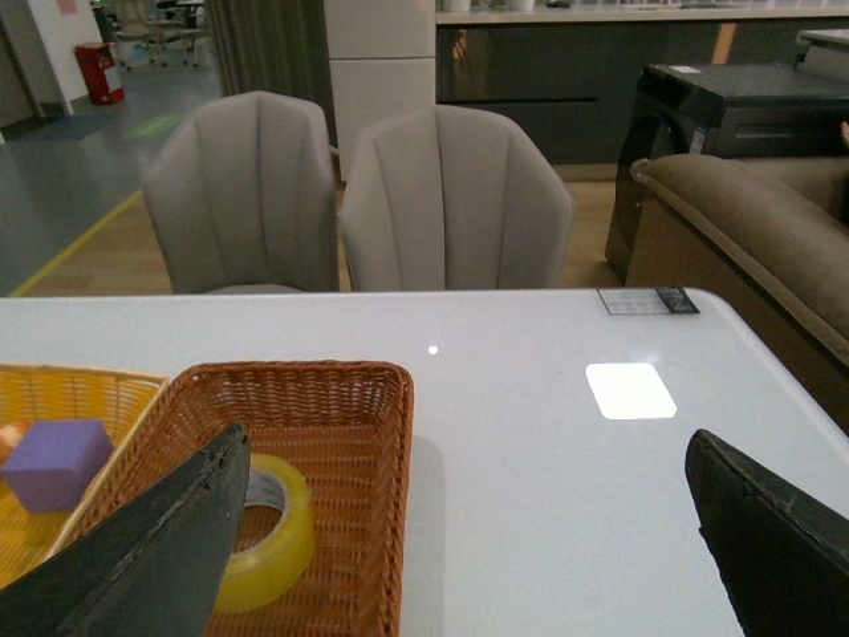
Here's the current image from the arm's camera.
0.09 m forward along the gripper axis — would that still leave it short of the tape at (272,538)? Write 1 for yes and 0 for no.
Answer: 1
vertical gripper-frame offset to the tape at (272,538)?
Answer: Down: 0.250 m
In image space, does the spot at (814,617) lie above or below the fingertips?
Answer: Below
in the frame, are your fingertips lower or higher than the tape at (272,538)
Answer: Higher
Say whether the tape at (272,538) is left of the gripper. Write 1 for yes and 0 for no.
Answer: 1
